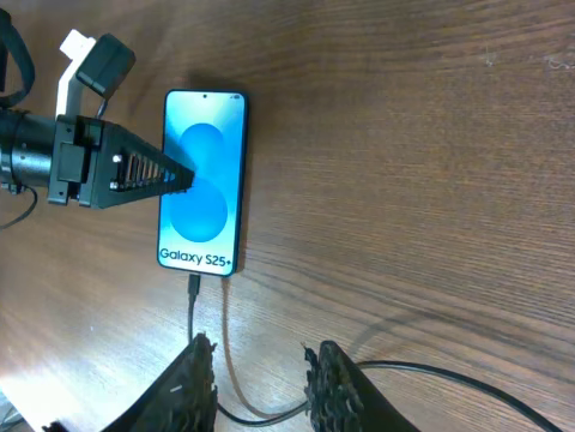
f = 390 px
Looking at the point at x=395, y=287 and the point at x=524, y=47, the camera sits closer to the point at x=524, y=47.
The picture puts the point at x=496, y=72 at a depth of 219 millimetres.
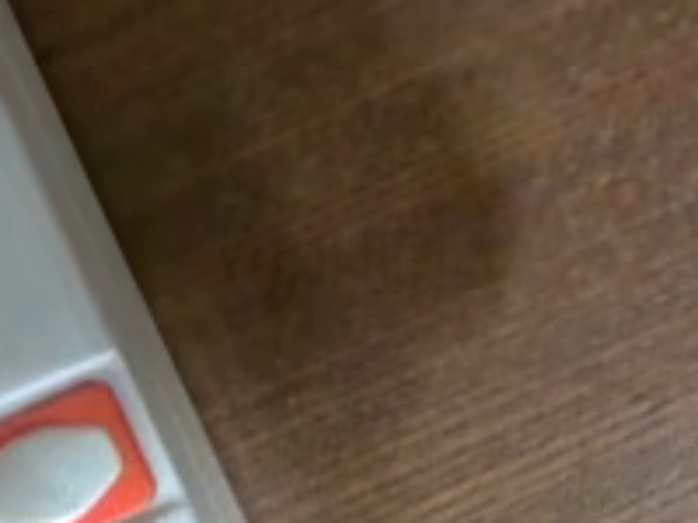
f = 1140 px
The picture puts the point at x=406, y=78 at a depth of 148 millimetres.
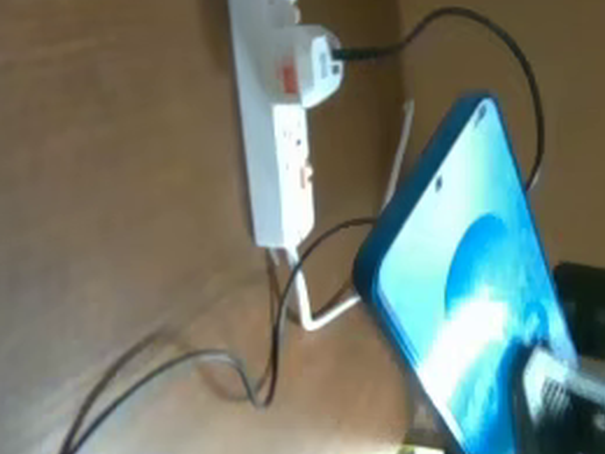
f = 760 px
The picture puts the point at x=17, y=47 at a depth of 339 millimetres.
